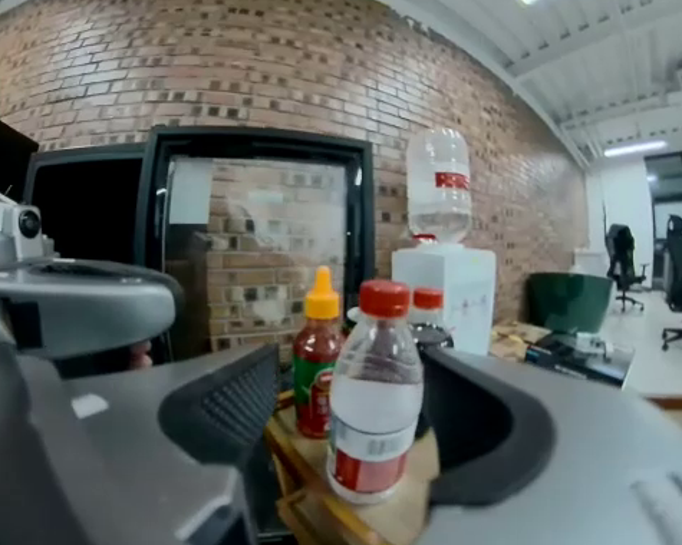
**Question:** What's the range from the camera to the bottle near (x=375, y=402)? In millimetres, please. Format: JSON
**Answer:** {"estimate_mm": 111}

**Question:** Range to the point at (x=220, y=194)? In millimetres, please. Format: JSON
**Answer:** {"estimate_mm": 303}

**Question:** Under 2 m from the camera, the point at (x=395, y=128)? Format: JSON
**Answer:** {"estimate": true}

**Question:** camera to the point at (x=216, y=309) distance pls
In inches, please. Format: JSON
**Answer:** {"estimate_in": 12.6}

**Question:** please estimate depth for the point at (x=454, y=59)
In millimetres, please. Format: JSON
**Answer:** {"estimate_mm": 998}

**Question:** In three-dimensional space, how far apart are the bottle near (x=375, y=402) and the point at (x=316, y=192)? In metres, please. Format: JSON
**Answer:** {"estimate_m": 0.317}

